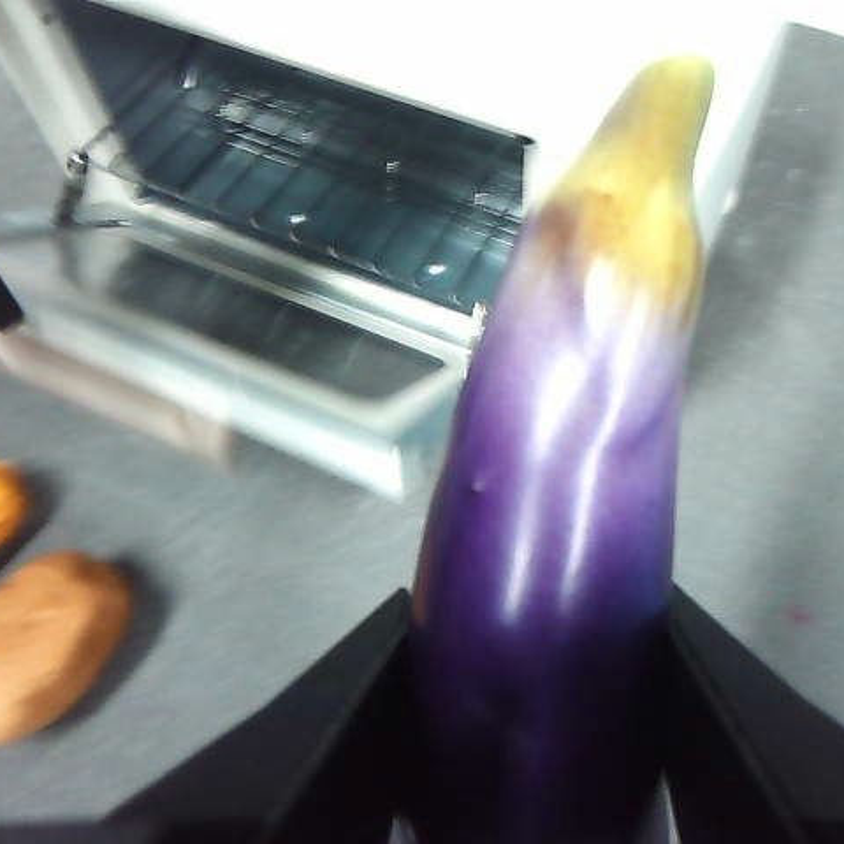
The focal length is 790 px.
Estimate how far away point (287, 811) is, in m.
0.067
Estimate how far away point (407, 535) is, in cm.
43.0
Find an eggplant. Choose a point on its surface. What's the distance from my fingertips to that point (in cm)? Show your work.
Where the fingertips would meet: pixel (533, 610), depth ≈ 12.3 cm
Eggplant: pixel (545, 554), depth ≈ 8.7 cm
Ahead = object depth - fingertip depth = 8.7 - 12.3 = -3.6 cm
Right of the fingertips ≈ 0.1 cm
Down from the fingertips ≈ -1.5 cm
Straight-line distance = √(ahead² + right² + down²) = √((-3.6)² + 0.1² + (-1.5)²) = 3.9 cm
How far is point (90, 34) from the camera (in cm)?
40.9
